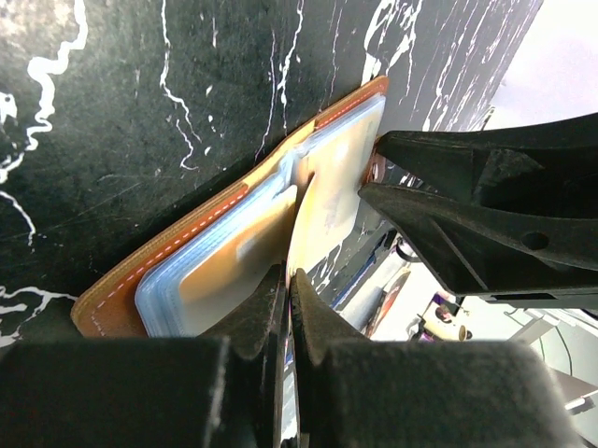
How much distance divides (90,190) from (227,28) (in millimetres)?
47

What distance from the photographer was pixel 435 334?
8.949ft

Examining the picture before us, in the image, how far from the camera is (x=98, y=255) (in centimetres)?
8.7

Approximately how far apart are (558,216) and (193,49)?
0.180 m

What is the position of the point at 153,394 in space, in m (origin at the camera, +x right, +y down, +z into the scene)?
(-0.012, 0.014, 0.031)

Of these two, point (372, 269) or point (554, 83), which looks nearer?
point (372, 269)

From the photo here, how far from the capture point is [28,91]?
0.189 feet

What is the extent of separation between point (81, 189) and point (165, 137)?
0.022 metres

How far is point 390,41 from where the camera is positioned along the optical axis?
16.0 cm

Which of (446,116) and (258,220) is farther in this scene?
(446,116)

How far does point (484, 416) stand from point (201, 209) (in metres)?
0.086

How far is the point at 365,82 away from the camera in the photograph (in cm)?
16.1

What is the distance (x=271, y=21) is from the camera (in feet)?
0.308

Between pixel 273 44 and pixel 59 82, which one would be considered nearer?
pixel 59 82

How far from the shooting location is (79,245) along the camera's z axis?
8.1 centimetres

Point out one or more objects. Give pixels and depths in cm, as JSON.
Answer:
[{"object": "card", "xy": [322, 205], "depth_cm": 16.8}, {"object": "holder", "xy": [168, 251], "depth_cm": 9.6}]

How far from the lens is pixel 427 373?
32 mm

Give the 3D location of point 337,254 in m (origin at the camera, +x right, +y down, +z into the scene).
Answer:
(0.035, 0.021, 0.284)
